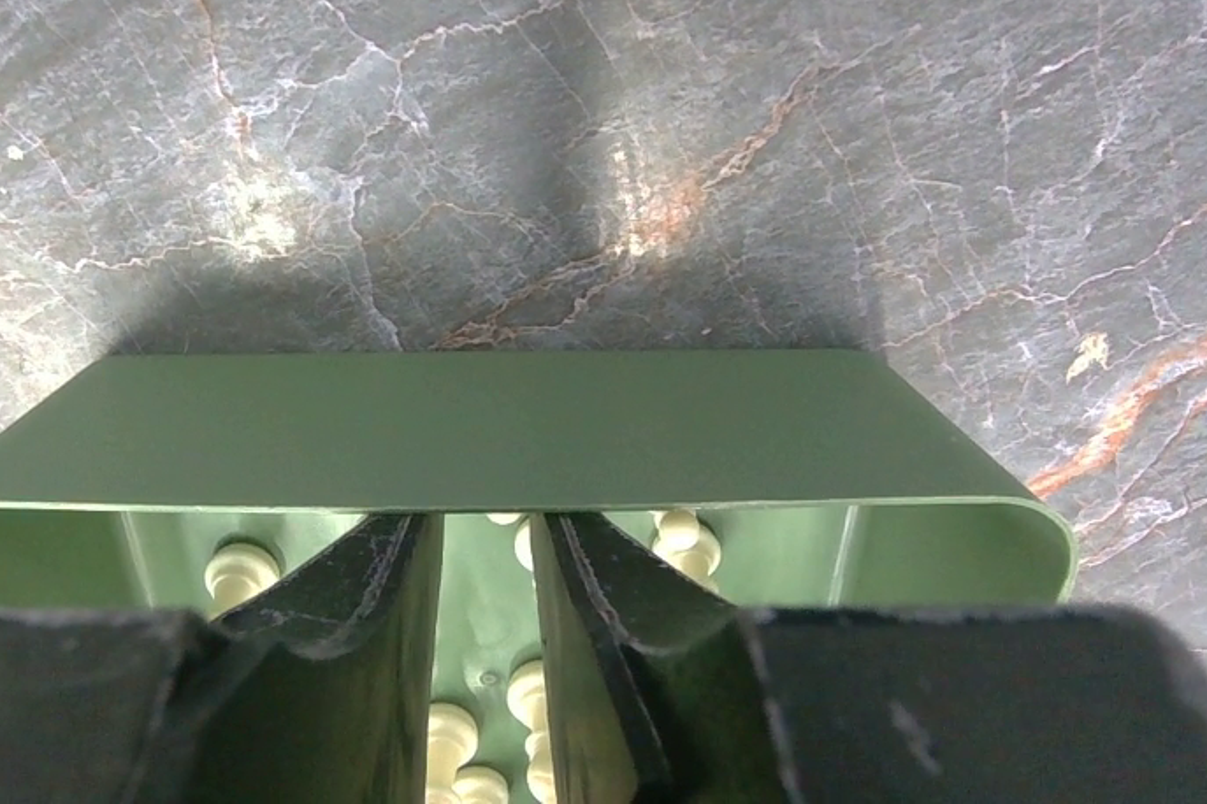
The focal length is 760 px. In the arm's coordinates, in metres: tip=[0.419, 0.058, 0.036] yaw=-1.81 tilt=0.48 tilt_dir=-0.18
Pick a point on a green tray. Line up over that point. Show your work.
Green tray: at (185, 452)
Where the gripper would land: (489, 423)
Error right in the picture ~ -0.047 m
Error up in the picture ~ 0.017 m (as if seen from straight overhead; perspective puts the point's pixel below the landing spot)
Picture right, in the arm's axes = (cos(yaw), sin(yaw)) = (cos(-1.81), sin(-1.81)) = (-0.237, -0.972)
Picture up, in the arm's axes = (-sin(yaw), cos(yaw)) = (0.972, -0.237)
Move = error right * picture right + error up * picture up = -0.047 * (-0.237, -0.972) + 0.017 * (0.972, -0.237) = (0.028, 0.042) m
New position = tip + move = (0.419, 0.058) + (0.028, 0.042) = (0.447, 0.100) m
Distance to move = sqrt(0.028**2 + 0.042**2) = 0.050 m
Lined up before moving (within 0.02 m)? 0.050 >= 0.02, so no
